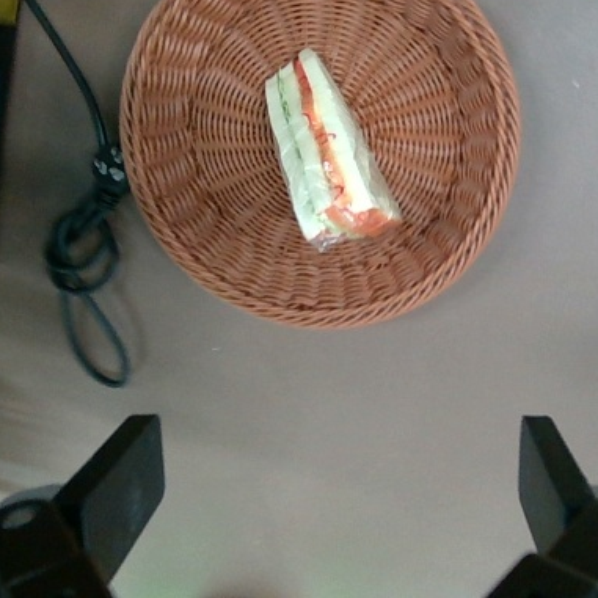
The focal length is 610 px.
For the TCP to aim directly at the basket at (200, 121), the required in-plane correction is 0.14 metres to the left and 0.08 metres up.
The gap from the gripper tips to the sandwich is around 0.26 metres.
To be level with the basket, the gripper must still advance 0.34 metres.
